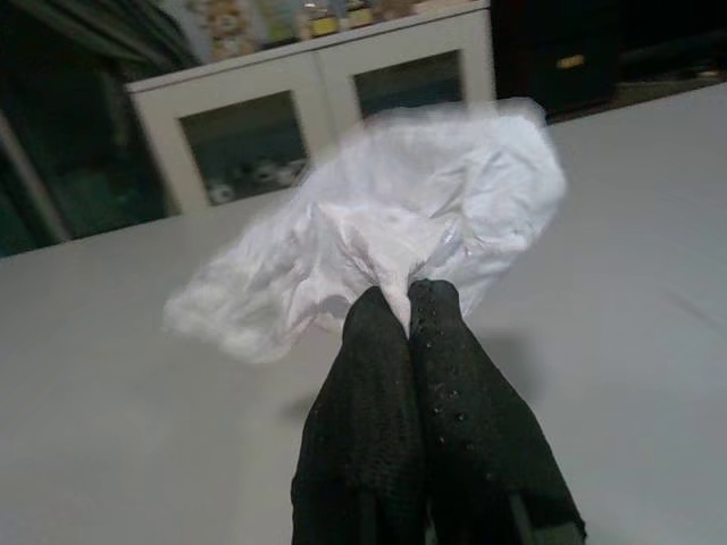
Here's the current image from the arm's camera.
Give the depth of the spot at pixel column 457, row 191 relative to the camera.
Approximately 12.1cm
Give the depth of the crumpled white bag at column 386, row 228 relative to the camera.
Approximately 11.6cm
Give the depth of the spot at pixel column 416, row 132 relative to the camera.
Approximately 12.8cm
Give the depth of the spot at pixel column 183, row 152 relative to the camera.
Approximately 89.6cm
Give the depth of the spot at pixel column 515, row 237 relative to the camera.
Approximately 11.7cm
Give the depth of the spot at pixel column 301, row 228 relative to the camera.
Approximately 13.1cm
